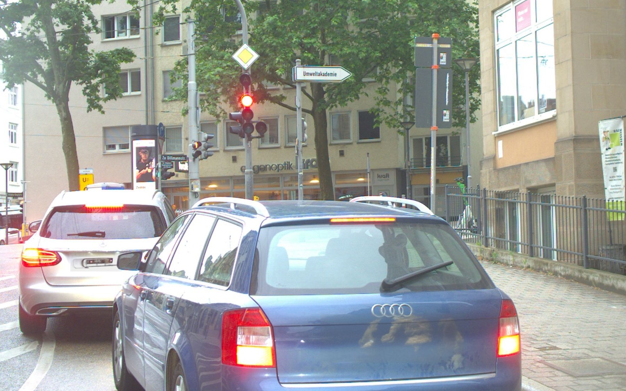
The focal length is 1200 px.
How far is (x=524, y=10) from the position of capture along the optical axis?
20457 millimetres

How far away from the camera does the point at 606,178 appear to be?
17.9 m

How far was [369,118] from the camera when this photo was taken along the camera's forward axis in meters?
58.0

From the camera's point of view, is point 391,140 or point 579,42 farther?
point 391,140

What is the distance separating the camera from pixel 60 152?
65.5 m

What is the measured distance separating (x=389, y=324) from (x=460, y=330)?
1.13 ft

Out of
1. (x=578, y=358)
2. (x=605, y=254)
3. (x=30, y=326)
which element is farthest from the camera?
(x=605, y=254)

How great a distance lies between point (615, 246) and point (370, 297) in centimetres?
1273

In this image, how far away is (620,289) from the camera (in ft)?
49.6

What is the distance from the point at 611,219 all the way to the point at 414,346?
1294cm

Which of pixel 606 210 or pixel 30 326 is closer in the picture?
pixel 30 326

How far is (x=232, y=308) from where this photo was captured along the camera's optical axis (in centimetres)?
572

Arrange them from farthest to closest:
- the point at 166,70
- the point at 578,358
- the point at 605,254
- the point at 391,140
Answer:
the point at 166,70
the point at 391,140
the point at 605,254
the point at 578,358

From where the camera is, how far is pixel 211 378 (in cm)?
603

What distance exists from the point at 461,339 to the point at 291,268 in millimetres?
1007

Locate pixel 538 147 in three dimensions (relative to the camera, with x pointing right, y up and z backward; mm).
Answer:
(3707, 775, -19704)

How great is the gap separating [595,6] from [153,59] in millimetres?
47399

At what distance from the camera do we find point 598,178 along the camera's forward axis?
17.9 meters

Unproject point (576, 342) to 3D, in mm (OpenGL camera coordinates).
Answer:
(2380, -1327, -10840)

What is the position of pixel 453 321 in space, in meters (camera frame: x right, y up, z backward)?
(0.66, -0.59, -5.65)

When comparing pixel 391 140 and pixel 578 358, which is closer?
pixel 578 358

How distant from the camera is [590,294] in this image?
15.1m

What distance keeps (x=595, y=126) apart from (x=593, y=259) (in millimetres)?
1972
